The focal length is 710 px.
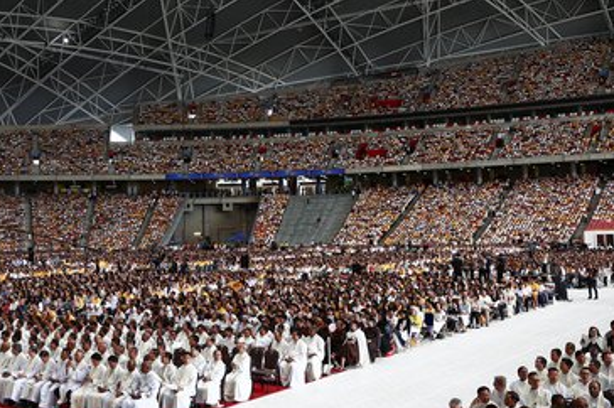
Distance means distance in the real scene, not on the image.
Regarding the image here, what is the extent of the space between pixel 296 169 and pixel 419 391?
46.8 m

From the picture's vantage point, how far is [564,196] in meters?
48.6

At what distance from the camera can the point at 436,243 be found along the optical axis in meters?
47.5

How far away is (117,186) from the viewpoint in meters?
64.8

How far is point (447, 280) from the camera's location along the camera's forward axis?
2613 centimetres

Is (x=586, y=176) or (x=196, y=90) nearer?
(x=586, y=176)

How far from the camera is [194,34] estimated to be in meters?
49.9

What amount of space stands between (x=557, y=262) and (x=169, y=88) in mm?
40192

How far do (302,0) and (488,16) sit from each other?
1341 cm

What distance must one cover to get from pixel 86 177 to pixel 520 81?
36677 mm

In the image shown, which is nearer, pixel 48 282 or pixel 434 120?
pixel 48 282

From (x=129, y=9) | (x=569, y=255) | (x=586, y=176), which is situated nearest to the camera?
(x=569, y=255)

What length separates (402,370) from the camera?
52.6ft

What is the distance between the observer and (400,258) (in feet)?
123

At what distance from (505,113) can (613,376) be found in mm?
47756

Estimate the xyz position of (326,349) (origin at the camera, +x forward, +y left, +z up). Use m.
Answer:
(16.83, -0.44, -3.37)

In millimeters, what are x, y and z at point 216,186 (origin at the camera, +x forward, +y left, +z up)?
(63977, 8188, 1651)

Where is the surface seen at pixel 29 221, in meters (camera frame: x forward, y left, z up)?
(56.37, 22.22, -1.38)

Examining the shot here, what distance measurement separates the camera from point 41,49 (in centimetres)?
4988

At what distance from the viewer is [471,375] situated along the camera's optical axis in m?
15.0

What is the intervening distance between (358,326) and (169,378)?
5640mm

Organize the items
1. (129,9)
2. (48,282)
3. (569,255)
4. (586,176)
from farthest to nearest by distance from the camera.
1. (586,176)
2. (129,9)
3. (569,255)
4. (48,282)

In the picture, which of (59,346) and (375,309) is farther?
(375,309)
